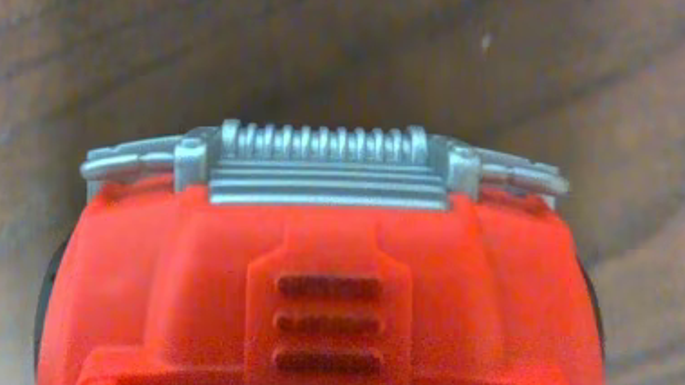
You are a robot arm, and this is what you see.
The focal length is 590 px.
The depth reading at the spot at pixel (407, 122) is 9 cm.
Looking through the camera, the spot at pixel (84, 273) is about 6 cm away.
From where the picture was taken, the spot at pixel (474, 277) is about 7 cm away.
